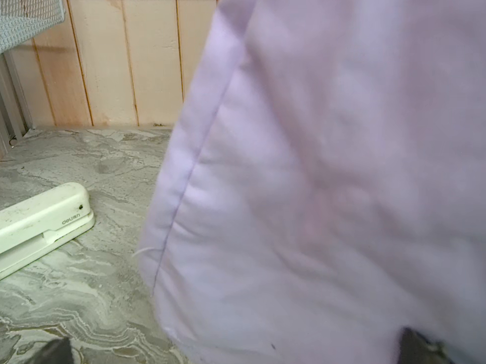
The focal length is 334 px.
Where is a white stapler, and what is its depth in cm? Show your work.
Location: (18, 232)
Edges: (5, 207), (32, 262)
Apparent size = sqrt((32 - 5)^2 + (262 - 207)^2) = 61 px
True size: about 4.5 cm
Distance = focal length * true size / apparent size = 334 * 4.5 / 61 = 24.6 cm
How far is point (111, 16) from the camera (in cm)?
40.6
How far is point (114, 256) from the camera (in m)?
0.276
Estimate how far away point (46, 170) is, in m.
0.373
